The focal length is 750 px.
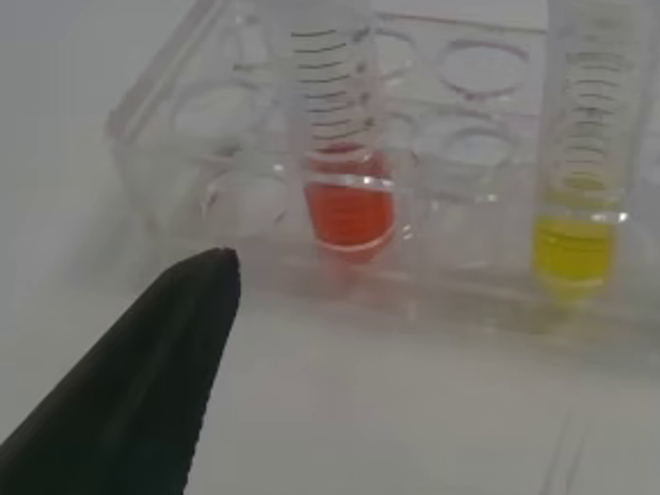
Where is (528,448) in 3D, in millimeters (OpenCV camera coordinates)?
(62, 63, 223)

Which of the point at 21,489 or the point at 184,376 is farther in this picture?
the point at 184,376

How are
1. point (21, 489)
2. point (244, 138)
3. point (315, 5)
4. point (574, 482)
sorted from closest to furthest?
point (21, 489) → point (315, 5) → point (574, 482) → point (244, 138)

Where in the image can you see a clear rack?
(184, 113)

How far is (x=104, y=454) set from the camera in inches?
3.31

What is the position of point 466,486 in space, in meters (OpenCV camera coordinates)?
(0.041, 0.072, 0.217)

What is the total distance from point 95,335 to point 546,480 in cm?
16.4

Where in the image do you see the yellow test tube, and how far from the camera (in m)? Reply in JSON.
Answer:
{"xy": [594, 124], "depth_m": 0.201}

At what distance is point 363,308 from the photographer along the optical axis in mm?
266

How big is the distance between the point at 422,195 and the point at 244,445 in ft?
0.319

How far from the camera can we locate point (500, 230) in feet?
0.823

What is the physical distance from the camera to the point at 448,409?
23.6cm

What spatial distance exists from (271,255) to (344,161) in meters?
0.079

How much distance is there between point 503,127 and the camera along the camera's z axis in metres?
0.300

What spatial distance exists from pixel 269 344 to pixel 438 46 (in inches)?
7.40

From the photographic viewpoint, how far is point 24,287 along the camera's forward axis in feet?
0.973

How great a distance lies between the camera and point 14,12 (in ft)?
1.408

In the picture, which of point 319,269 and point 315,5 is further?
point 319,269

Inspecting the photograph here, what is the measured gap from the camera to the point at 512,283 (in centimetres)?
25.5
